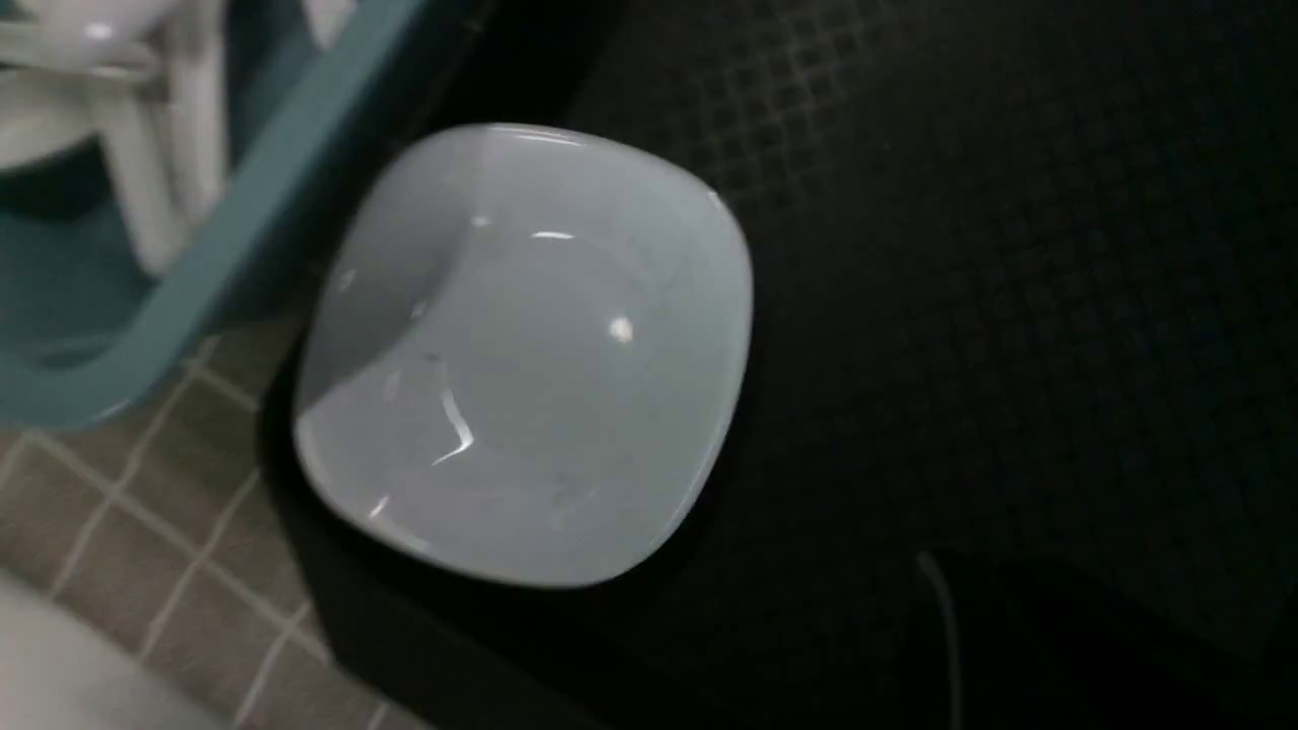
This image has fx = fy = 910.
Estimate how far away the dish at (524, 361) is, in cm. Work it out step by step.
Actual span ~ 13.8 cm
Edges: (457, 570), (596, 138)
Apparent span = sqrt((596 - 457)**2 + (570 - 138)**2) = 454 px
Depth = focal length * actual span / apparent span = 910 * 13.8 / 454 = 27.7 cm
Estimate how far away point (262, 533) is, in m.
0.30
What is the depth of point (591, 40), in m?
0.31
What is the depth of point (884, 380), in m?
0.28
